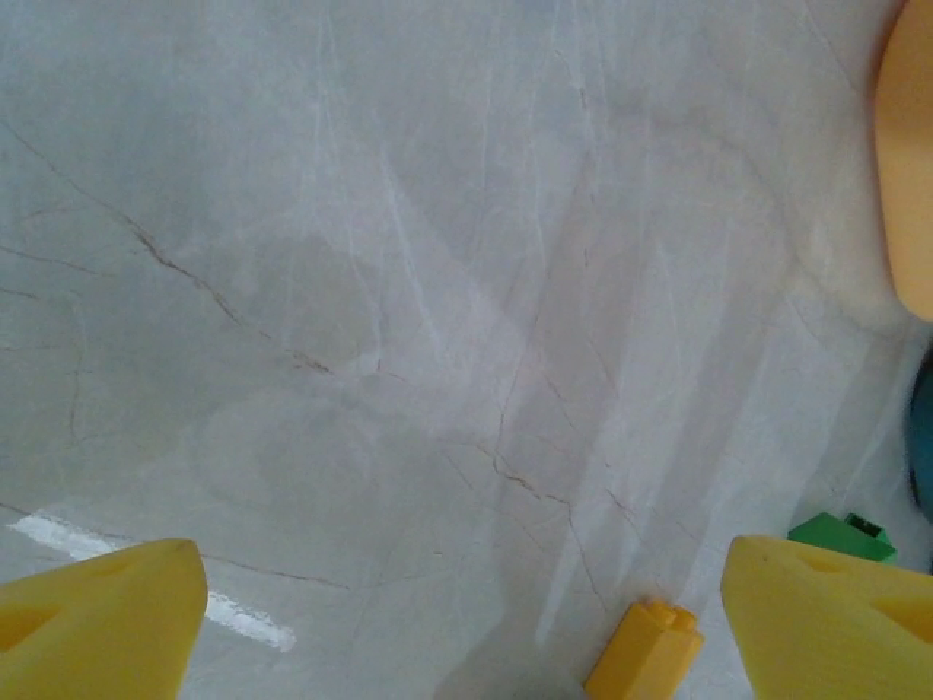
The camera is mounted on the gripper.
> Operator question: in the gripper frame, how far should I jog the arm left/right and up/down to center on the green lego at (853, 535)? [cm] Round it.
Move 18 centimetres right and 11 centimetres down.
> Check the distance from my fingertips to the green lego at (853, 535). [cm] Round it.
That's about 25 centimetres.
